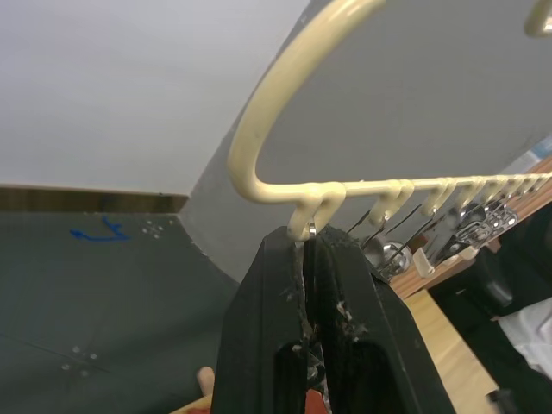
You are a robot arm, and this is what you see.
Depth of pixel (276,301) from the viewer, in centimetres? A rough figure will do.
7 centimetres
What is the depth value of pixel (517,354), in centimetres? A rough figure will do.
92 centimetres
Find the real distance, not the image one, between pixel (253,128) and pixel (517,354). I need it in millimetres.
1176 millimetres
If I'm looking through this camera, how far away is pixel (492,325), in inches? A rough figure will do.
37 inches
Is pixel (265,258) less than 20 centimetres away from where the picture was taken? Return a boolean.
true
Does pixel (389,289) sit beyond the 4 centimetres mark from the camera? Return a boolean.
true
